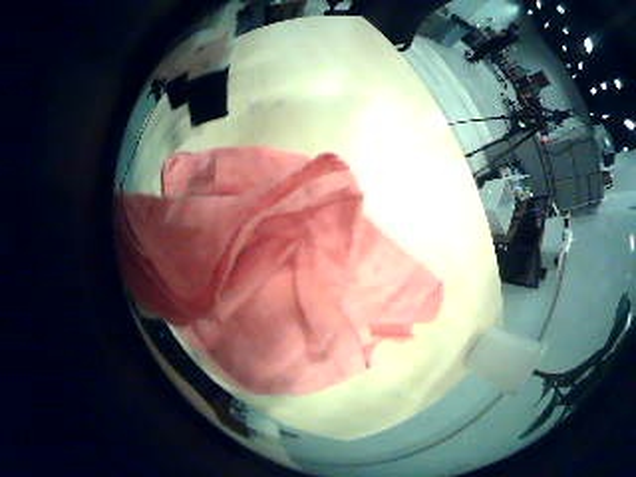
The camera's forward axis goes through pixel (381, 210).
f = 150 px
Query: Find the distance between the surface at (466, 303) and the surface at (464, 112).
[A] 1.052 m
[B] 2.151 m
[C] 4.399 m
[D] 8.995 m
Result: B
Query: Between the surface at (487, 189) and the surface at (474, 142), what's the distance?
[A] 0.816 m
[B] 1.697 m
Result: A
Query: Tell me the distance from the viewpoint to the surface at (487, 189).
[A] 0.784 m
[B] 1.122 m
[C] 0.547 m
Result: B
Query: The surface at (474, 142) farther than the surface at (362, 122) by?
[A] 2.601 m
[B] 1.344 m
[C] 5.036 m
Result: B
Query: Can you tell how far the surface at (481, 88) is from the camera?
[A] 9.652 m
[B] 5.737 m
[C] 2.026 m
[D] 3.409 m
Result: C
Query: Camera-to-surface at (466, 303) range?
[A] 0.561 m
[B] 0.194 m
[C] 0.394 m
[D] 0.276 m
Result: D
